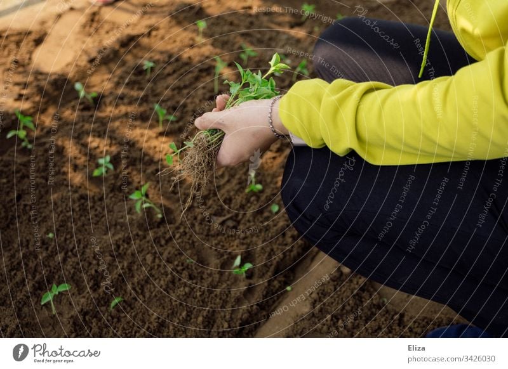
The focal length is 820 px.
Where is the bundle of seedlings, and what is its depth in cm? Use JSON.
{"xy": [214, 137], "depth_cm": 156.6}
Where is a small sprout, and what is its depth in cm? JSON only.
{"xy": [21, 129], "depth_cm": 182.2}
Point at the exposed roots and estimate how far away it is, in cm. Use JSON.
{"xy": [199, 163], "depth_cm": 159.9}
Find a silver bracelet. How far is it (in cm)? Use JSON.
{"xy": [270, 117], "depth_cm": 139.8}
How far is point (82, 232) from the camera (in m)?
1.727
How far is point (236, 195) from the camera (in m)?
1.814
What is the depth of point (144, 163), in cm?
182.3
